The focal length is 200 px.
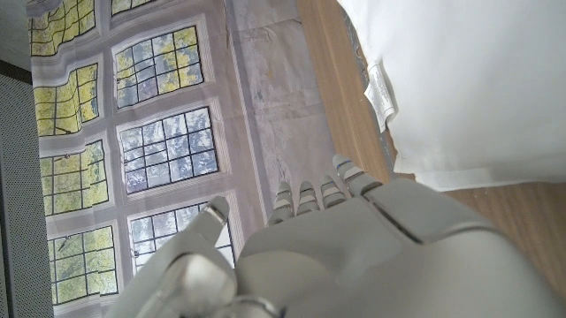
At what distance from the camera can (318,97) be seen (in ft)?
1.72

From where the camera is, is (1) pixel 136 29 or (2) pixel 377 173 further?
(1) pixel 136 29

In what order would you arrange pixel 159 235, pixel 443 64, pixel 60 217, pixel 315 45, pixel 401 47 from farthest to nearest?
pixel 60 217 > pixel 159 235 > pixel 315 45 > pixel 401 47 > pixel 443 64

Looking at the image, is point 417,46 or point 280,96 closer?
point 417,46

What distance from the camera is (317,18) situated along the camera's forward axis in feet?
1.25

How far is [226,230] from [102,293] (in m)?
0.41

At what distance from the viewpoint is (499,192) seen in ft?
0.38

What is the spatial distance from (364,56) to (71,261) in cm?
86.5

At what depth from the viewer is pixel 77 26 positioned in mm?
655

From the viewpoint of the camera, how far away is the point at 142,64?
1.893ft

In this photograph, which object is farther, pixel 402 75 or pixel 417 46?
pixel 402 75

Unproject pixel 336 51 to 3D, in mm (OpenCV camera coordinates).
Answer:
(96, -171, 325)

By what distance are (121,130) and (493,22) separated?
2.402ft

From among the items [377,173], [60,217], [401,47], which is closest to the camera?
[401,47]

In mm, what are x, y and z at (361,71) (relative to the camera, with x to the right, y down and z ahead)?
(107, -110, 255)

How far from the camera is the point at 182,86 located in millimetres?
548

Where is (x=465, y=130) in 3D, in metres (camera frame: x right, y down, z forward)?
(0.108, -0.018, 0.114)

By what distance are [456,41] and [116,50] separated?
815mm

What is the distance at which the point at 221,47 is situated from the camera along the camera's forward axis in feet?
1.80

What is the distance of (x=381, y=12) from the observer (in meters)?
0.17

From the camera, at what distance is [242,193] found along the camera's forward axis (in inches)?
19.68

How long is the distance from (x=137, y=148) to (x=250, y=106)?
1.114 feet

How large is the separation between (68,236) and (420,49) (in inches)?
34.82
